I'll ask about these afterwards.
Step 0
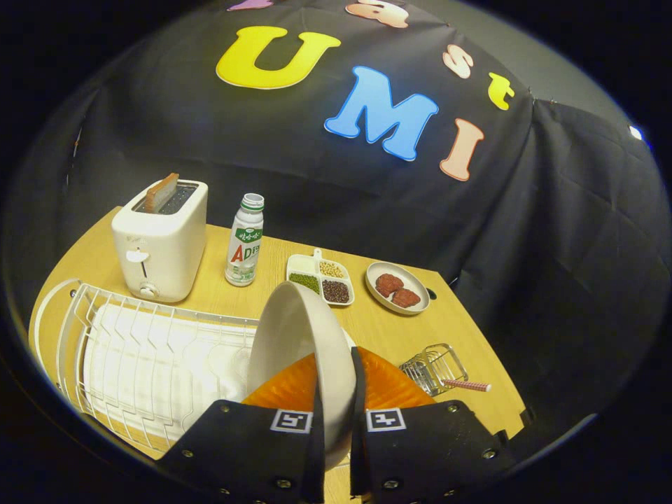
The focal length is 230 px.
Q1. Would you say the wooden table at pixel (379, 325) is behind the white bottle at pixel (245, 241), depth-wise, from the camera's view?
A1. yes

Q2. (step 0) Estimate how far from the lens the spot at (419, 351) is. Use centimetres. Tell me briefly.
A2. 43 centimetres.

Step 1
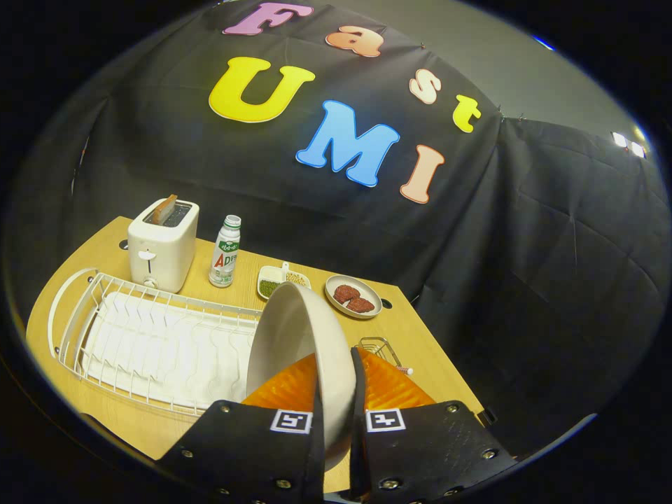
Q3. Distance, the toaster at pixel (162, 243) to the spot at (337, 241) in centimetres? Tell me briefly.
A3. Around 71 centimetres, point to point.

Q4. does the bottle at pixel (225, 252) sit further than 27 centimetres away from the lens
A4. yes

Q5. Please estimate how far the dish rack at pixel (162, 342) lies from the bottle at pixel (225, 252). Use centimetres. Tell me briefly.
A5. Looks like 26 centimetres.

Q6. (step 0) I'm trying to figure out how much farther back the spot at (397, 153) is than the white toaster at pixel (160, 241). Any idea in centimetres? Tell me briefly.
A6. 47 centimetres, approximately.

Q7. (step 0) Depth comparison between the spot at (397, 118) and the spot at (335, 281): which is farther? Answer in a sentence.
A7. It's the spot at (397, 118).

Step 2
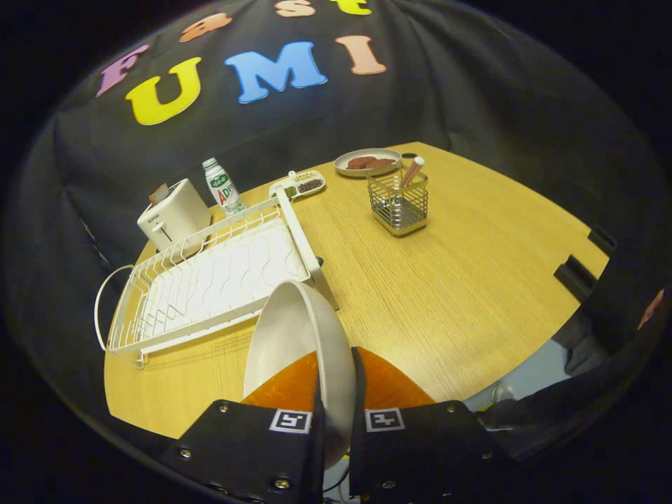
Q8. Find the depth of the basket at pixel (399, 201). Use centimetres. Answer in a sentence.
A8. That's 35 centimetres.

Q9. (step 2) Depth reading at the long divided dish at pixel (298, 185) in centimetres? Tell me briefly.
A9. Approximately 61 centimetres.

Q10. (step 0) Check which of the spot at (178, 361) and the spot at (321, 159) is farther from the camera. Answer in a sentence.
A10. The spot at (321, 159), it's more distant.

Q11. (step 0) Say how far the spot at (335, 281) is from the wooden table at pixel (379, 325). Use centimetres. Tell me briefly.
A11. Approximately 15 centimetres.

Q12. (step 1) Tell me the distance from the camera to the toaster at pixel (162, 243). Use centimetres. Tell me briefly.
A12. 33 centimetres from the camera.

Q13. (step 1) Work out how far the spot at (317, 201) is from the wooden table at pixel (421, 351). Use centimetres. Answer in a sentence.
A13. It comes to 69 centimetres.

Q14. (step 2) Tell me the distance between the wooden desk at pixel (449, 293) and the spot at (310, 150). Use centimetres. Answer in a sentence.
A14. I get 81 centimetres.

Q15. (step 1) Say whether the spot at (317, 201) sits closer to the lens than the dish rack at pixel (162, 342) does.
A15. no

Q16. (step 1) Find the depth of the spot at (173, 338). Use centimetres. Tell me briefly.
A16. Somewhere near 31 centimetres.

